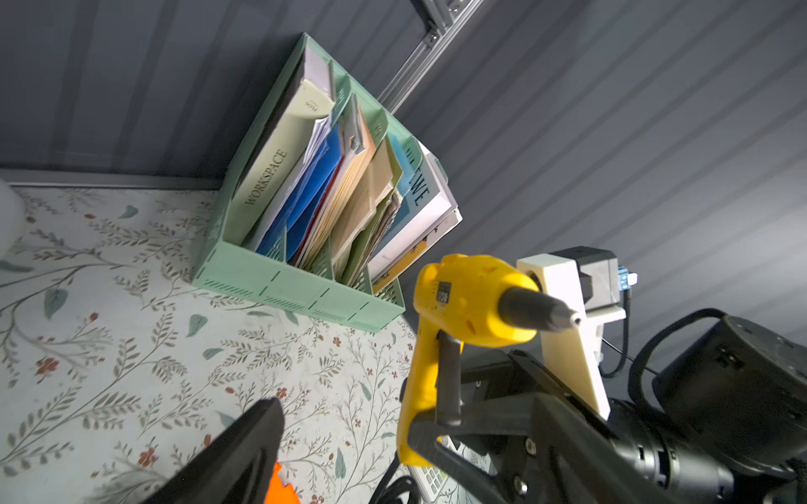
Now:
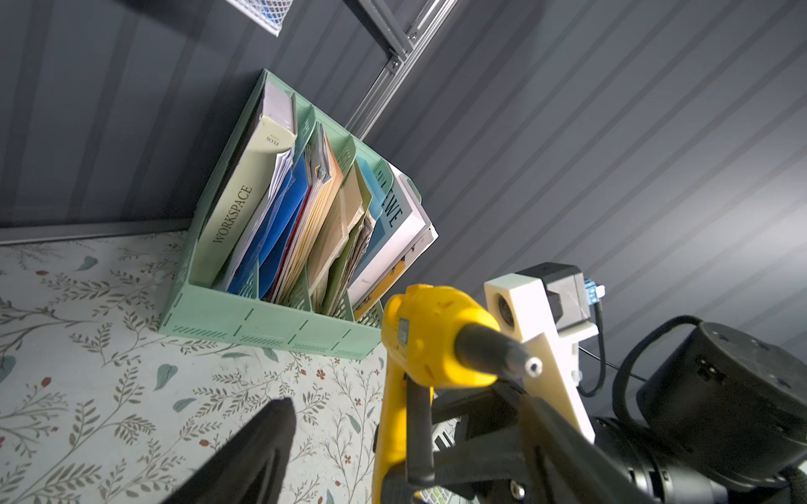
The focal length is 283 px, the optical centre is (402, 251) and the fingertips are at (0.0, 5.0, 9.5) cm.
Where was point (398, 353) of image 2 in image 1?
[436, 312]
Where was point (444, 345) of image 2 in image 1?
[488, 303]
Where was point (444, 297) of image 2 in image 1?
[488, 263]
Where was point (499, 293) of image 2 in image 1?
[531, 270]
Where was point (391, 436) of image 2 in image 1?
[420, 387]
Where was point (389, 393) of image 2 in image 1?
[420, 350]
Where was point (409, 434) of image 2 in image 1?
[439, 385]
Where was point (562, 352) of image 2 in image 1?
[587, 331]
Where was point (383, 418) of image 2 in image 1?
[413, 373]
